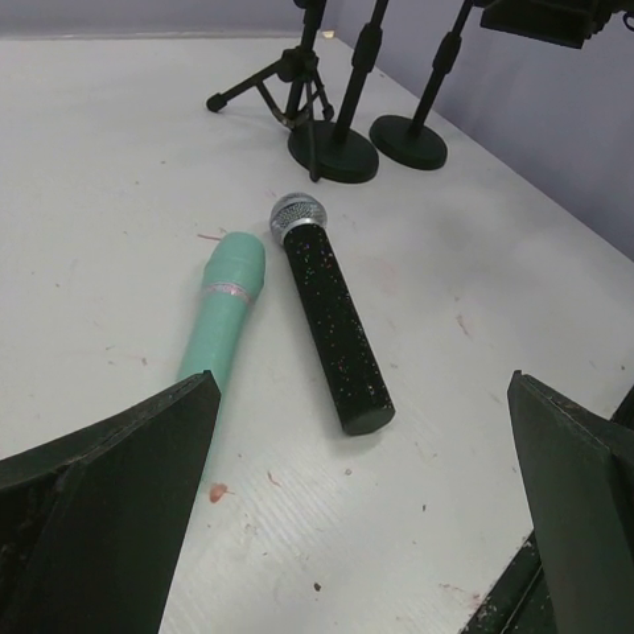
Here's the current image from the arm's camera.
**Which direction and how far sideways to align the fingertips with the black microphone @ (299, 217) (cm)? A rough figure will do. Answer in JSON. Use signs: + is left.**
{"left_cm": 7}

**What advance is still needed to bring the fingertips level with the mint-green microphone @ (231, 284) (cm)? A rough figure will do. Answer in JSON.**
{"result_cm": 18}

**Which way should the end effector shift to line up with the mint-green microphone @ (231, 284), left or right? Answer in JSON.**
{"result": "left"}

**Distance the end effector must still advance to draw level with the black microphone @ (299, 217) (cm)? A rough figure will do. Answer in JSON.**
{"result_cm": 27}

